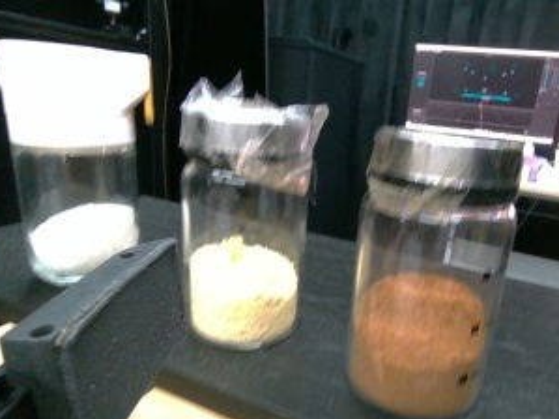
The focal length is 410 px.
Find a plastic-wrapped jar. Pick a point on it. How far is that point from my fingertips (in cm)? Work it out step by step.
Where the fingertips would meet: pixel (373, 255), depth ≈ 11.2 cm
Plastic-wrapped jar: pixel (247, 141), depth ≈ 16.2 cm
Ahead = object depth − fingertip depth = 16.2 − 11.2 = 5.0 cm
Right of the fingertips ≈ -4.6 cm
Down from the fingertips ≈ -4.2 cm
Straight-line distance = √(ahead² + right² + down²) = √(5.0² + (-4.6)² + (-4.2)²) = 8.0 cm
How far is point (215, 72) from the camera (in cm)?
141.0
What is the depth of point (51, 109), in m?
0.197
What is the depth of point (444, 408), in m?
0.151
